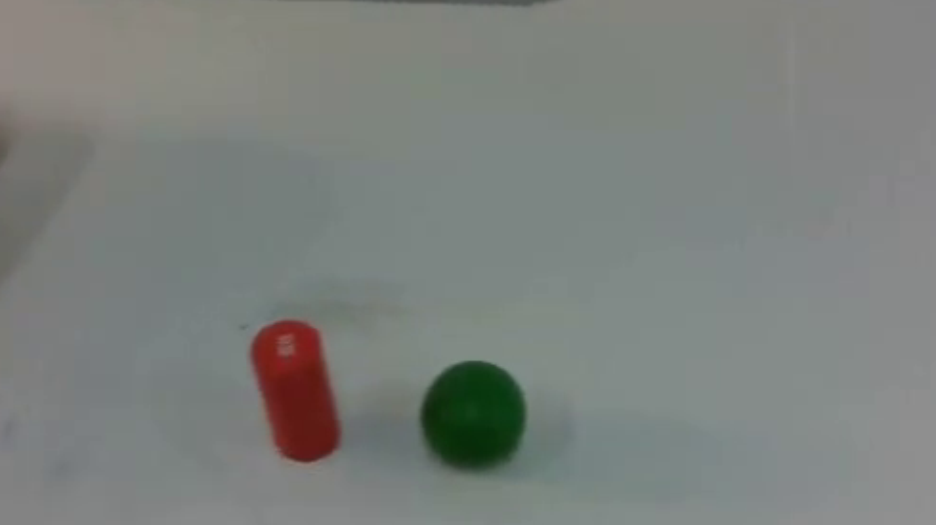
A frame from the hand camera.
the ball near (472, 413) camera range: 46.1cm
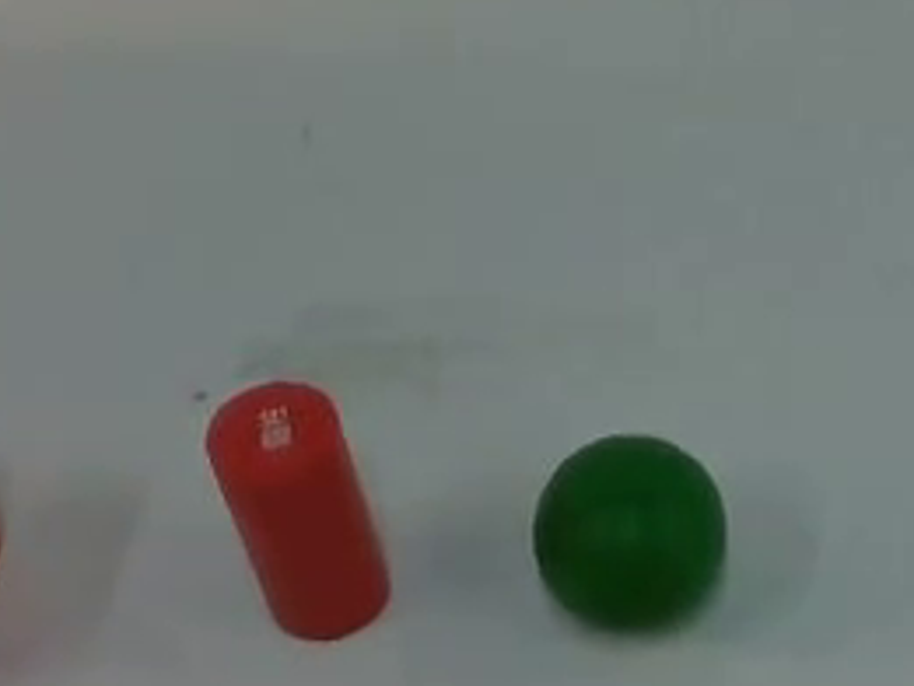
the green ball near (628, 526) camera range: 46.0cm
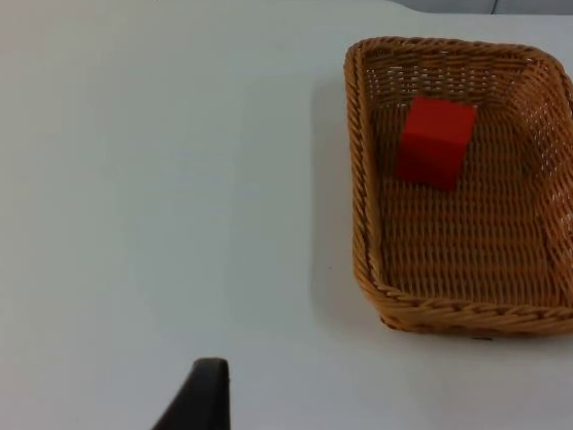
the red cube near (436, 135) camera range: 48.6cm
